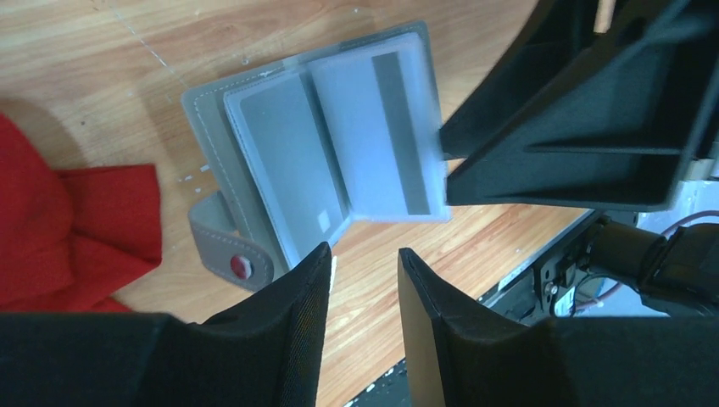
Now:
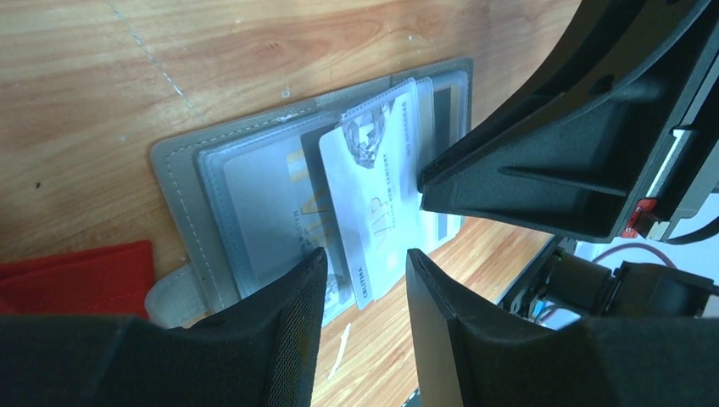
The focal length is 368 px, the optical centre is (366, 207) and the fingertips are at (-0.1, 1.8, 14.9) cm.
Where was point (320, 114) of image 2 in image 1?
[288, 71]
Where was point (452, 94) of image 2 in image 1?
[400, 57]
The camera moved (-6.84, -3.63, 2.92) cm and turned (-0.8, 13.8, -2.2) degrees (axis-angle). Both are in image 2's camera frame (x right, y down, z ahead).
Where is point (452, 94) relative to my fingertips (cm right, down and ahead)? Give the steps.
Same point in image 1: (400, 57)
Lens distortion: small
Corrected for the turn = (400, 57) rotated by (0.8, -13.8, 2.2) degrees = (317, 50)
Shift in x = 317 - 452 = -135 px
Pixels from centre = 317 - 366 = -49 px
Depth = (focal length * move right - pixels from centre * move ahead) / shift = (368 * (-6.84) - (-49) * 2.92) / (-135) = (-2517.12 - (-143.08)) / (-135) = -2374.04 / (-135) = 17.6 cm
Right of the camera = (x - centre x) * depth / focal length = (452 - 366) * 17.6 / 368 = 4.1 cm
Down from the camera = (y - centre y) * depth / focal length = (94 - 207) * 17.6 / 368 = -5.4 cm
From the fingertips = (right, down, depth) - fingertips = (4.1, -5.4, 17.6) - (-0.1, 1.8, 14.9) = (4.2, -7.2, 2.7) cm
Between the fingers? no
